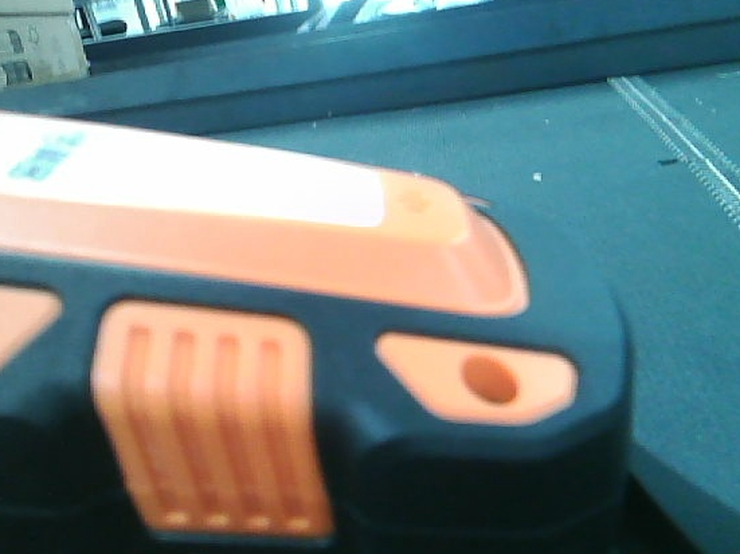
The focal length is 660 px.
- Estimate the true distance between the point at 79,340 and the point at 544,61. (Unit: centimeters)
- 68.0 cm
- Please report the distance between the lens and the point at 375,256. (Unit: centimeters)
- 7.3 cm
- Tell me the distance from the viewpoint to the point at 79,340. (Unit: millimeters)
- 60 mm
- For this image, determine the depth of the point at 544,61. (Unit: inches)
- 26.4 in
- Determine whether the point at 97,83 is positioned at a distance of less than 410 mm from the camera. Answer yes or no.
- no
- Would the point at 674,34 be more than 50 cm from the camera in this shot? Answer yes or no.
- yes
